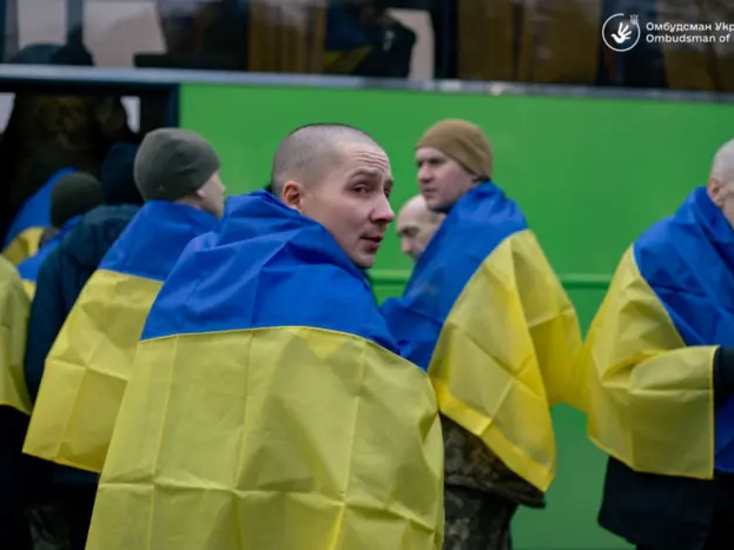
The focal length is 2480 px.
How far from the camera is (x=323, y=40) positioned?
12.0 m

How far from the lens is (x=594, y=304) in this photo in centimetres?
1214

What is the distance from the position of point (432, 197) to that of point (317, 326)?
4.47 m

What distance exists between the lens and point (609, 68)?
12.4m

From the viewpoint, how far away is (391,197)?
12185 millimetres

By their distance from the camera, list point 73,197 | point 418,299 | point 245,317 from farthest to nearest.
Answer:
1. point 73,197
2. point 418,299
3. point 245,317

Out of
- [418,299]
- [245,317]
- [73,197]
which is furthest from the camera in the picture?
[73,197]

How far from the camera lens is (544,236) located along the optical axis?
483 inches

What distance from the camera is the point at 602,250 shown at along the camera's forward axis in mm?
12285

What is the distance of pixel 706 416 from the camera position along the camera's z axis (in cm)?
837

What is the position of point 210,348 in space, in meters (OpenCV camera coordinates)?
(-0.34, 0.16, 5.35)

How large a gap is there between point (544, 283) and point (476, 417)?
79cm

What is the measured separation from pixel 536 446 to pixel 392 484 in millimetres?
3835

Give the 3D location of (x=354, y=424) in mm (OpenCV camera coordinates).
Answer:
(-27, 314, 5212)

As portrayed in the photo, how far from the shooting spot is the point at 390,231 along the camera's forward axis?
12.1 m

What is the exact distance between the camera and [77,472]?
928 cm

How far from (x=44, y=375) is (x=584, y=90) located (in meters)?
4.14

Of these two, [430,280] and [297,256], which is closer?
[297,256]

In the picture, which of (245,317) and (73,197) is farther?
(73,197)

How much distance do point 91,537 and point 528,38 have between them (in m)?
6.94

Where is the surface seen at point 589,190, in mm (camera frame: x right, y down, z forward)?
(1110, -423, 12381)

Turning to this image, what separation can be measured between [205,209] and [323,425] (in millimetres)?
4090

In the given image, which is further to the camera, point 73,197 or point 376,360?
point 73,197
